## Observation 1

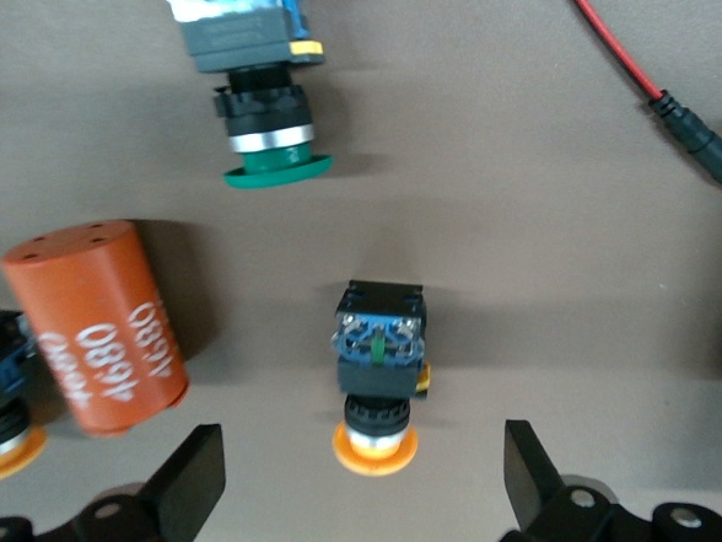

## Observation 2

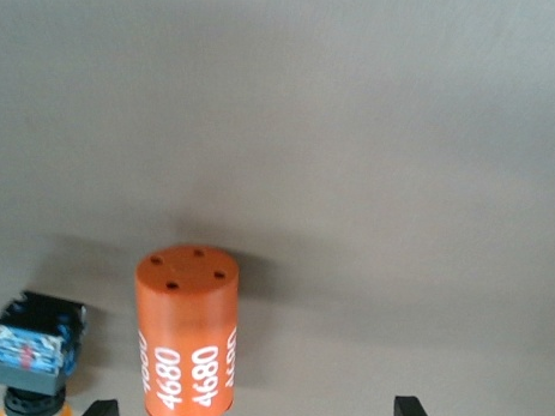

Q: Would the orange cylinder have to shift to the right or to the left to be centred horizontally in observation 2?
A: right
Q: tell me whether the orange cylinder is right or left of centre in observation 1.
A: left
